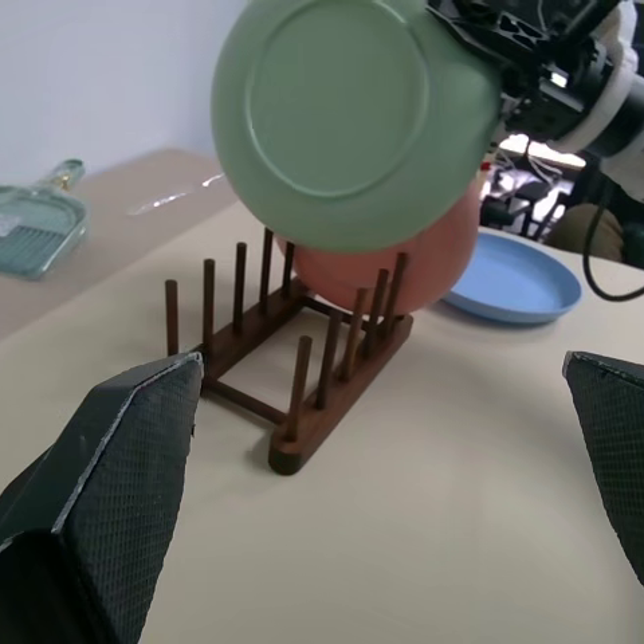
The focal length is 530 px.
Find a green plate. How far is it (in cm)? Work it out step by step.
Location: (354, 114)
Endpoints: (213, 126), (494, 126)
Size in pixels = 494 - 213 = 281 px
Real size ≈ 17.6 cm
Depth = focal length × real size / size in pixels = 530 × 17.6 / 281 = 33.2 cm
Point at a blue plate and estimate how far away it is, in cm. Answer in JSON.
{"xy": [513, 282], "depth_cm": 61.4}
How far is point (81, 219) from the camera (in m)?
0.542
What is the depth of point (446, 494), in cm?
33.1
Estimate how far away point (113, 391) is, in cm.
7.6
